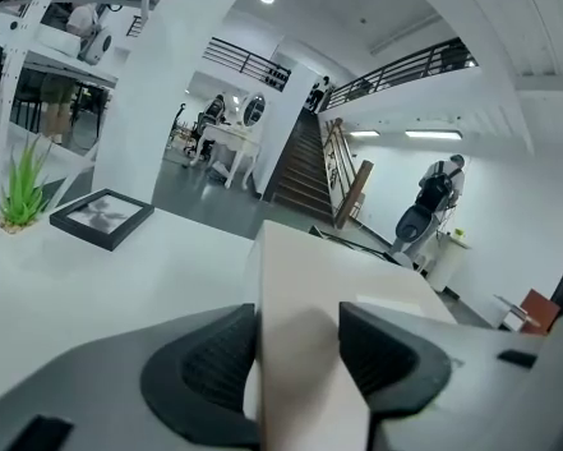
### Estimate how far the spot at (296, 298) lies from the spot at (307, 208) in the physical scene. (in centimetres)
331.0 centimetres

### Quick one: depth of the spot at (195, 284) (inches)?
10.2 inches

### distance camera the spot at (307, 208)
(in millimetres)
3376 millimetres

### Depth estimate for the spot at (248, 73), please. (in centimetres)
488.4 centimetres

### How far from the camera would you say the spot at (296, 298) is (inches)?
4.4 inches

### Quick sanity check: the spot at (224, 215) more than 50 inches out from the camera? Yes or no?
yes

